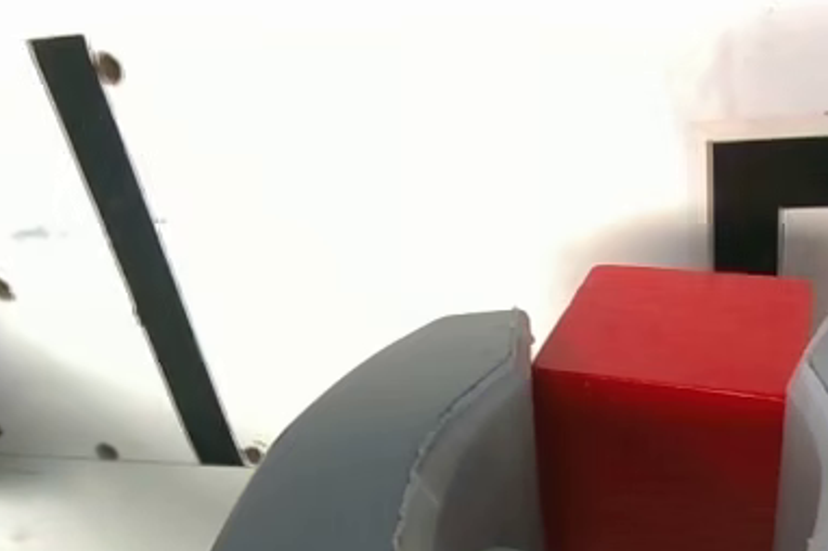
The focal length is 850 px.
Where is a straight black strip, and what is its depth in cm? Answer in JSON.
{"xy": [66, 59], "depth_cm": 24.1}
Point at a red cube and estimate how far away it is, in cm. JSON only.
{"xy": [692, 478], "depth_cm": 12.2}
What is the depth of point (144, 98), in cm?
24.2
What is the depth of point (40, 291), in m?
0.289
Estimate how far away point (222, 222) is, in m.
0.258
